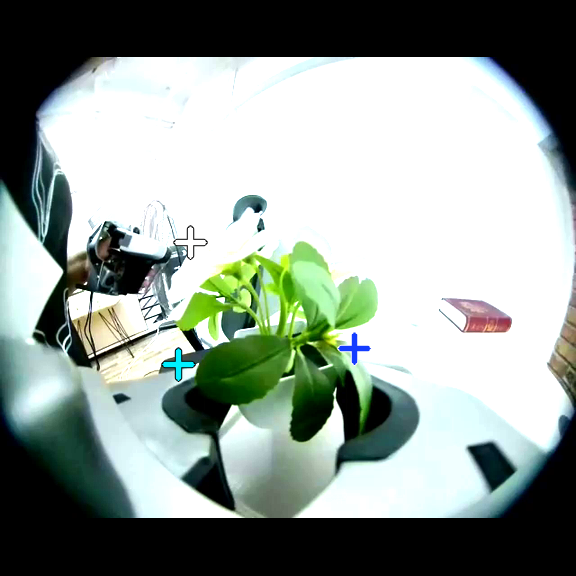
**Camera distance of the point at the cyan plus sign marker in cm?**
52.9

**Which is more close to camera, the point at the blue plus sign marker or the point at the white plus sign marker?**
point at the blue plus sign marker

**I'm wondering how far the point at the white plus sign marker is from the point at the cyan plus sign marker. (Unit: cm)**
105.5

